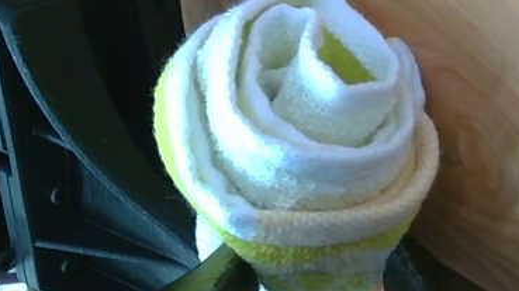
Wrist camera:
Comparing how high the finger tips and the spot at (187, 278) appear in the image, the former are higher.
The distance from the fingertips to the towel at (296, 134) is 6 cm.
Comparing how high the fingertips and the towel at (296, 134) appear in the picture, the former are lower.
